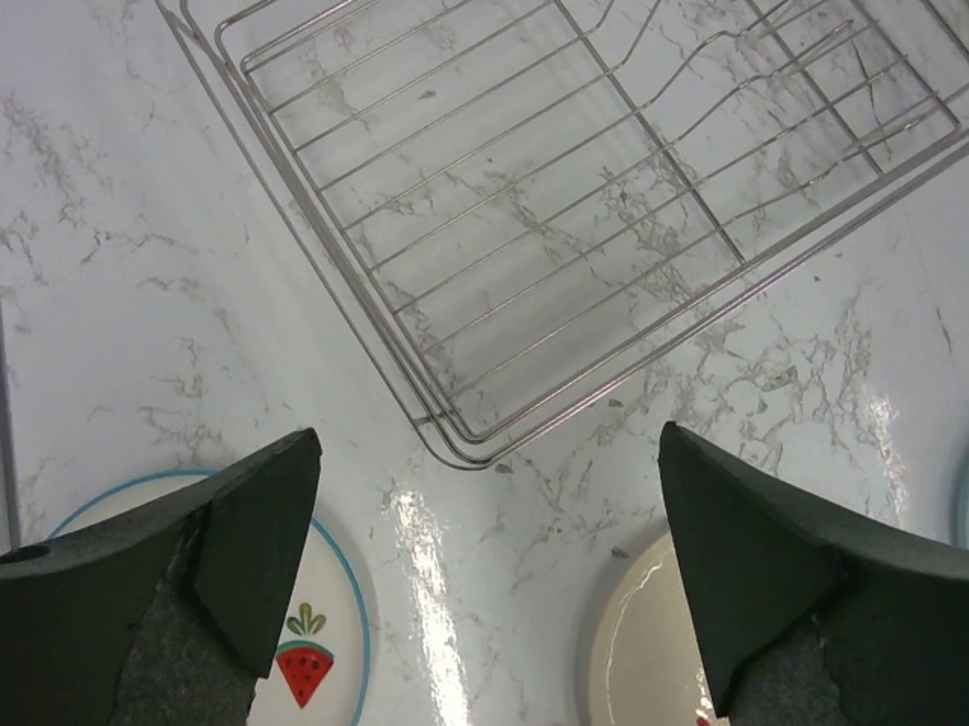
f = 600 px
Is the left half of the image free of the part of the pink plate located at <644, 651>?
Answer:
yes
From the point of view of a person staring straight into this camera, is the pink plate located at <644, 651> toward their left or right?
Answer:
left
